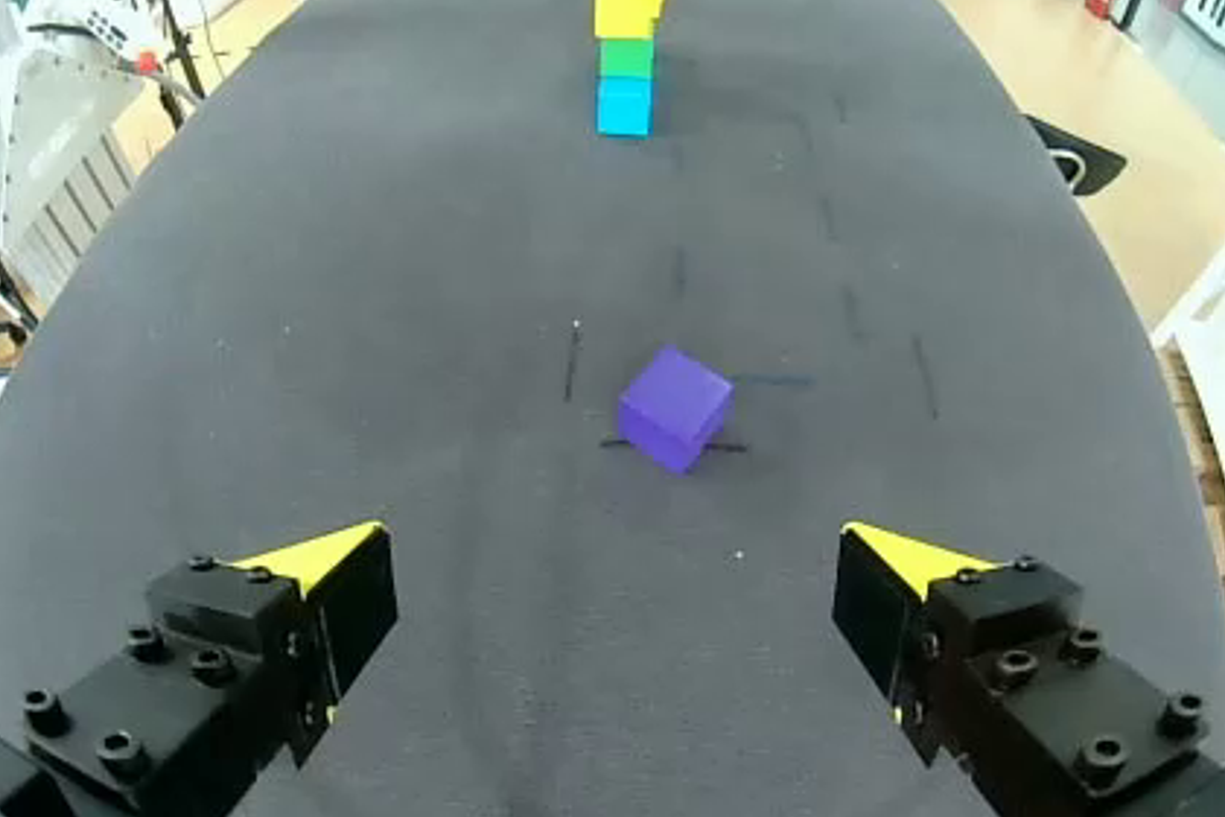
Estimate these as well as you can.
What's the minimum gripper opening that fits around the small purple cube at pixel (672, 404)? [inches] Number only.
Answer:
1.3
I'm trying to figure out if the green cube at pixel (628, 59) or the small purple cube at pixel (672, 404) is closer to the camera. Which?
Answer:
small purple cube
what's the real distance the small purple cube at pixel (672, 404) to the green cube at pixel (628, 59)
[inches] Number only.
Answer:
8.4
